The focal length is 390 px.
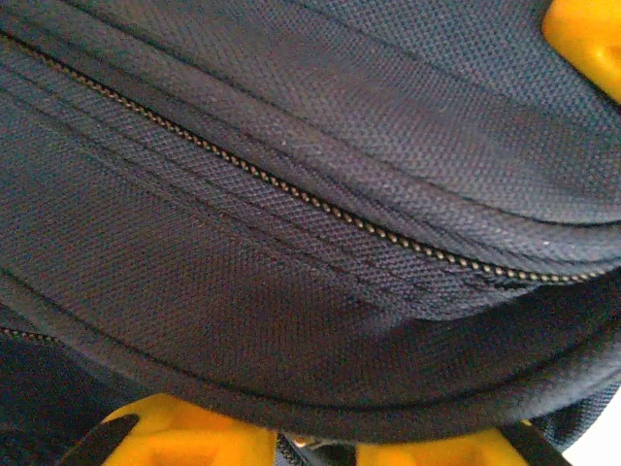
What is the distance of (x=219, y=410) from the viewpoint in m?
0.066

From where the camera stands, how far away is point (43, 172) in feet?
0.245

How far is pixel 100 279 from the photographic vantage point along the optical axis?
0.239ft

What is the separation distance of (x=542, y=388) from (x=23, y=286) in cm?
9.2

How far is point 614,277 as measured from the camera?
2.51 inches

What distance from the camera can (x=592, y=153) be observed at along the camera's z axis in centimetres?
6.6

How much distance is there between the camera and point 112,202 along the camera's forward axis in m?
0.074

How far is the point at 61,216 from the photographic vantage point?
0.075 m

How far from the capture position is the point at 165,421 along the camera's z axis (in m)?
0.063

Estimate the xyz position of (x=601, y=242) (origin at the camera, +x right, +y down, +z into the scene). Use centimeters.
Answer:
(5.0, 0.1, 6.4)

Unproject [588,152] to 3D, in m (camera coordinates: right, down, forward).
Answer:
(0.048, -0.014, 0.066)

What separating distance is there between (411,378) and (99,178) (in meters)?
0.069

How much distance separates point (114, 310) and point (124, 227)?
0.052ft
